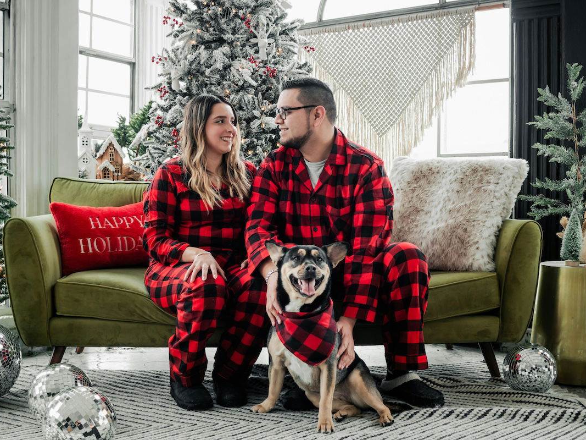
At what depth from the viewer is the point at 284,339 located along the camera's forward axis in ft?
5.65

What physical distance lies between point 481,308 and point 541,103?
1.76 meters

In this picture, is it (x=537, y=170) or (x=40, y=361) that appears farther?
(x=537, y=170)

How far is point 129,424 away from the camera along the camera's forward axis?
1.79 meters

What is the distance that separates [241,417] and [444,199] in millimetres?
1367

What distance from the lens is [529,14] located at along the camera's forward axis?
3.38 m

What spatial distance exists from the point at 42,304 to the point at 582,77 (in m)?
2.82

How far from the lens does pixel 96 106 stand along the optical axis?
5.10 m

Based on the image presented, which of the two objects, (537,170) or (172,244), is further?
(537,170)

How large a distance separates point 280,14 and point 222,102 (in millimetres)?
2007

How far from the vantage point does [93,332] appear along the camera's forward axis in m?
2.15

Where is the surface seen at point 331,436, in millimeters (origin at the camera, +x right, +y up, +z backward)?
(117, -659, -1666)

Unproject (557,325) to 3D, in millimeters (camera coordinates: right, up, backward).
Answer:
(1104, -439, -2288)

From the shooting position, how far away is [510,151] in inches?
142

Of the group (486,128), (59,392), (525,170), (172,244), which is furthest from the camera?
(486,128)

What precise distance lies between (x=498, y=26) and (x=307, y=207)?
3.31 m

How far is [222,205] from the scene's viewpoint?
2130 mm

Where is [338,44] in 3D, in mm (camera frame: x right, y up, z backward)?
(420, 1632, -5098)

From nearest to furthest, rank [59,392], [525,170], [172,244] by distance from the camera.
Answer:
[59,392] → [172,244] → [525,170]

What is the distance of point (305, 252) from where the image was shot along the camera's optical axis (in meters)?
1.67

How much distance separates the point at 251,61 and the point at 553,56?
6.27 ft

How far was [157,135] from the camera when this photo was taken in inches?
151

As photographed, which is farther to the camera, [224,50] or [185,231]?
[224,50]
